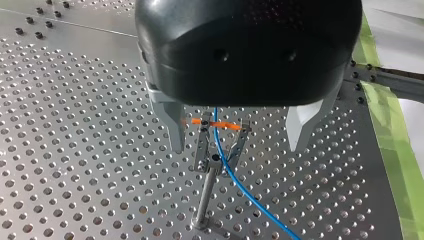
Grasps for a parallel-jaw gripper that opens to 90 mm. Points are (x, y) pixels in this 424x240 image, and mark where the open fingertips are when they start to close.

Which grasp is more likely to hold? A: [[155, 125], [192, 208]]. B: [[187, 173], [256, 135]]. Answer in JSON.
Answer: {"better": "B", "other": "misses"}

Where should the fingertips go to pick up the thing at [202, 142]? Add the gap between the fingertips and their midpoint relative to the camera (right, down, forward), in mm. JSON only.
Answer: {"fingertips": [[170, 161], [258, 133]], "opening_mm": 69, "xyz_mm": [1, 12, 214]}

